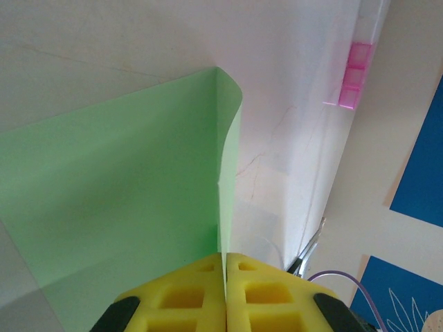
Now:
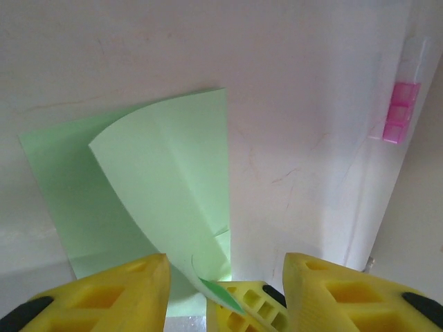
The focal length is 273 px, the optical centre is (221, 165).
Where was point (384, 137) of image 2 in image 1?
[340, 102]
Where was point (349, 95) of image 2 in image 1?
[312, 59]
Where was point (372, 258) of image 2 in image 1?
[324, 217]
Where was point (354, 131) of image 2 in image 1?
[315, 100]
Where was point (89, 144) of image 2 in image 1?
out of view
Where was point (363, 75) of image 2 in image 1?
[325, 35]
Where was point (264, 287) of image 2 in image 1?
moved
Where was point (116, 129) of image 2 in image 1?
out of view
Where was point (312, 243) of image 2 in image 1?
[276, 225]
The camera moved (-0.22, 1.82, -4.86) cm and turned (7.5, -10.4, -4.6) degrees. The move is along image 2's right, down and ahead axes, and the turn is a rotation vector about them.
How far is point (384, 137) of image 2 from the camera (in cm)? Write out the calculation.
Match in image 1: (340, 102)
Lens distortion: small
Without the rotation = (340, 102) rotated by (-7.5, 10.4, 4.6) degrees = (405, 147)
Parallax in x = 405 - 384 = 21 px
Pixels from centre = 405 - 221 = 184 px
Depth = (focal length * move right - pixels from centre * move ahead) / parallax = (273 * (-0.22) - 184 * (-4.86)) / 21 = (-60.06 - (-894.24)) / 21 = 834.18 / 21 = 39.7 cm
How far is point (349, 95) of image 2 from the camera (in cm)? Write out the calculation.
Match in image 1: (312, 59)
Lens distortion: small
Without the rotation = (312, 59) rotated by (-7.5, 10.4, 4.6) degrees = (374, 101)
Parallax in x = 374 - 349 = 25 px
Pixels from centre = 374 - 221 = 153 px
Depth = (focal length * move right - pixels from centre * move ahead) / parallax = (273 * (-0.22) - 153 * (-4.86)) / 25 = (-60.06 - (-743.58)) / 25 = 683.52 / 25 = 27.3 cm
